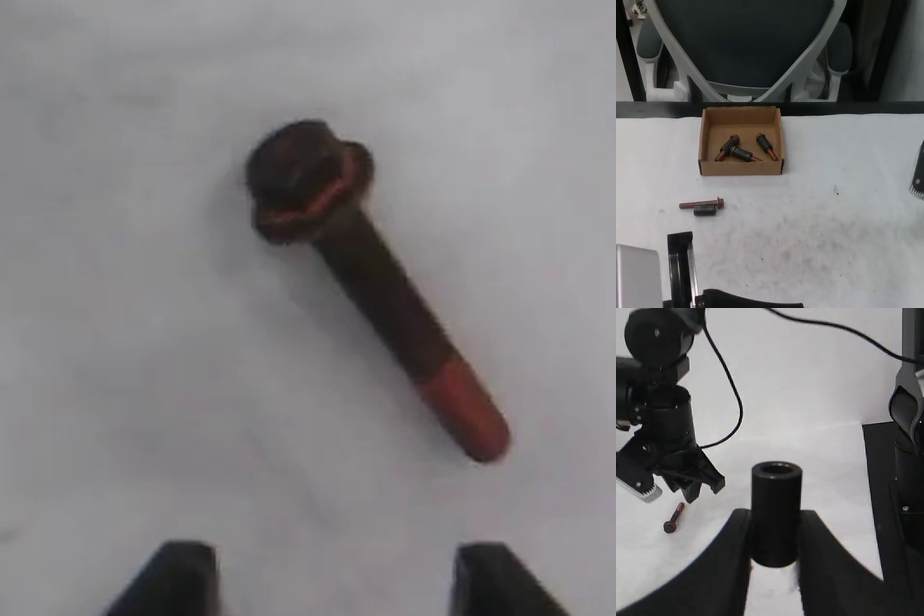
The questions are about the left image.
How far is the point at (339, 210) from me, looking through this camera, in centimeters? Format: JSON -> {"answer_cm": 15.8}
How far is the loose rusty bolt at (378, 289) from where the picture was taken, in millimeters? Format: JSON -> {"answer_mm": 171}
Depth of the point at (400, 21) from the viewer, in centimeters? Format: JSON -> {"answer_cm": 16.5}
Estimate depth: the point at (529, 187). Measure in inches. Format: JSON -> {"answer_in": 7.3}
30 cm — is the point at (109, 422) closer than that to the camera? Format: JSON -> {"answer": true}
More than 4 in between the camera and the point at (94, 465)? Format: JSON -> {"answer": true}
